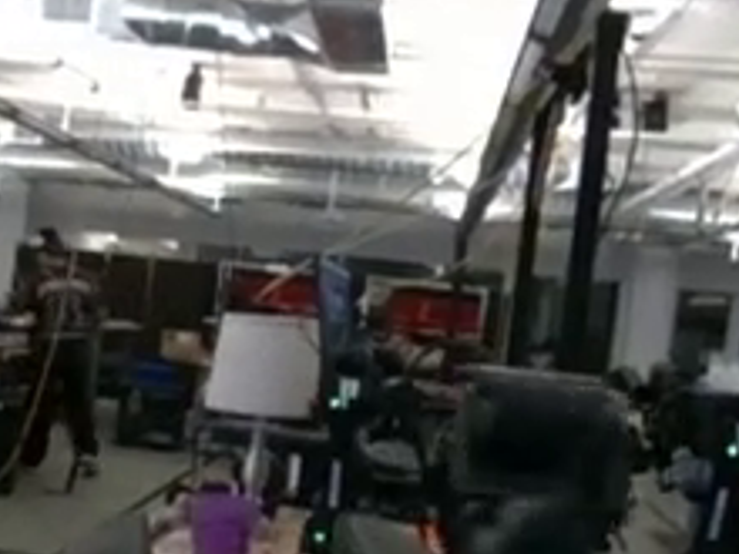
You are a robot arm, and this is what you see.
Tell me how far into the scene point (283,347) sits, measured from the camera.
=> 7.9 feet.
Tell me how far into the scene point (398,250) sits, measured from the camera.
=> 19.8 feet.
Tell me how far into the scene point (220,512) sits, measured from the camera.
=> 7.2 feet.
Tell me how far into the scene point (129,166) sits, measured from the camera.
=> 19.6 feet.
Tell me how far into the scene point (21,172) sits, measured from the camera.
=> 19.7 feet.
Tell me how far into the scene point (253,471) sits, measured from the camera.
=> 7.9 feet.
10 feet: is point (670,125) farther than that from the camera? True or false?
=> True.
